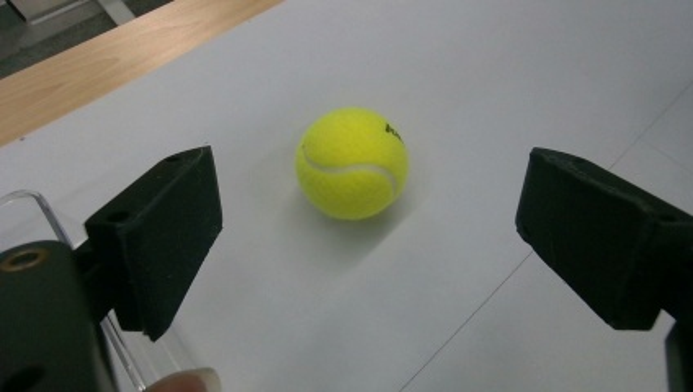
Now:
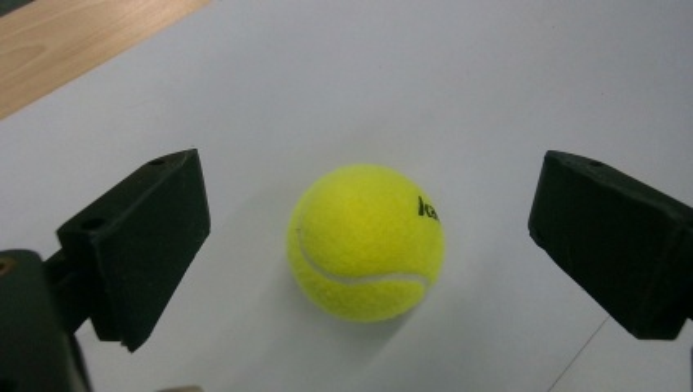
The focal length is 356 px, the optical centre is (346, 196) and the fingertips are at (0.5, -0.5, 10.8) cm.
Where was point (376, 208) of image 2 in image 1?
[356, 123]
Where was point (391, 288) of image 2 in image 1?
[366, 176]
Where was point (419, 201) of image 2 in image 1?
[386, 125]
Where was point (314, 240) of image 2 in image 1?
[314, 147]
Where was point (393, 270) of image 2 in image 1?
[367, 161]
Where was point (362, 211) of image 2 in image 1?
[346, 125]
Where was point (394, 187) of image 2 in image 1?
[370, 115]
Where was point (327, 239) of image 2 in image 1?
[322, 143]
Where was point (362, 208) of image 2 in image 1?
[346, 123]
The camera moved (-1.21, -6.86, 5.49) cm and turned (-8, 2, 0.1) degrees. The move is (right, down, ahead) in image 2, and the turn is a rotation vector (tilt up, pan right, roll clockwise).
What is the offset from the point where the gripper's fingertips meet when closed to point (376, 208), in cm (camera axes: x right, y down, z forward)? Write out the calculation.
Match in image 1: (356, 123)
Lens distortion: small
Without the rotation = (356, 123) rotated by (8, -2, -0.1) degrees = (344, 69)
Shift in y = 69 - 208 = -139 px
Pixels from centre = 69 - 196 = -127 px
Depth = (focal length * move down - pixels from centre * move ahead) / shift = (356 * (-6.86) - (-127) * 5.49) / (-139) = (-2442.16 - (-697.23)) / (-139) = -1744.93 / (-139) = 12.6 cm
Right of the camera = (x - centre x) * depth / focal length = (376 - 346) * 12.6 / 356 = 1.1 cm
Down from the camera = (y - centre y) * depth / focal length = (208 - 196) * 12.6 / 356 = 0.4 cm
Offset = (right, down, depth) - fingertips = (1.1, 0.4, 12.6) - (0.5, -0.5, 10.8) = (0.6, 0.9, 1.8) cm
Between the fingers? maybe
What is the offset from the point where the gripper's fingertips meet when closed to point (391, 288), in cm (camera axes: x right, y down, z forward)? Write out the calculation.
Match in image 1: (366, 176)
Lens distortion: small
Without the rotation = (366, 176) rotated by (8, -2, -0.1) degrees = (354, 125)
Shift in y = 125 - 288 = -163 px
Pixels from centre = 125 - 196 = -71 px
Depth = (focal length * move down - pixels from centre * move ahead) / shift = (356 * (-6.86) - (-71) * 5.49) / (-163) = (-2442.16 - (-389.79)) / (-163) = -2052.37 / (-163) = 12.6 cm
Right of the camera = (x - centre x) * depth / focal length = (391 - 346) * 12.6 / 356 = 1.6 cm
Down from the camera = (y - centre y) * depth / focal length = (288 - 196) * 12.6 / 356 = 3.3 cm
Offset = (right, down, depth) - fingertips = (1.6, 3.3, 12.6) - (0.5, -0.5, 10.8) = (1.1, 3.8, 1.8) cm
Between the fingers? no
